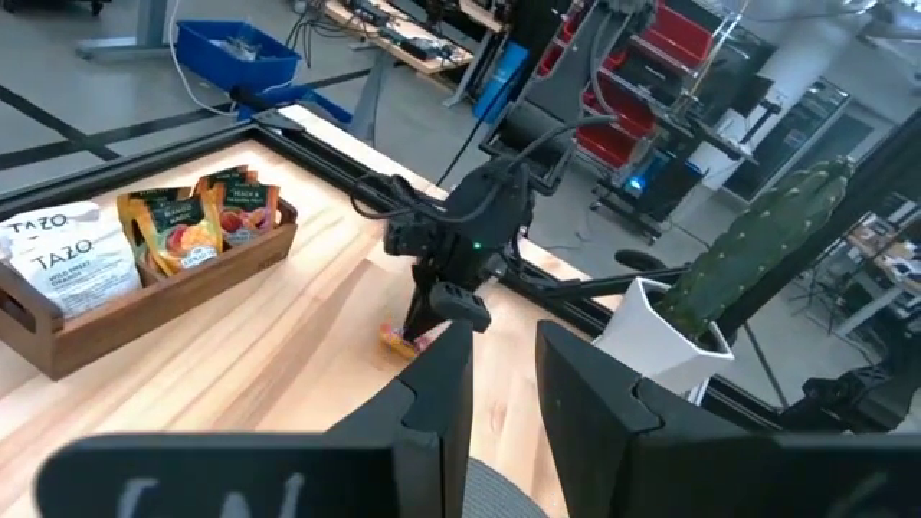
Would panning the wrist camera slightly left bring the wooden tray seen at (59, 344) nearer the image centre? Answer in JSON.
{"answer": "yes"}
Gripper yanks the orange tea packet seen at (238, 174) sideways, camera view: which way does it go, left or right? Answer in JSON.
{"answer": "right"}
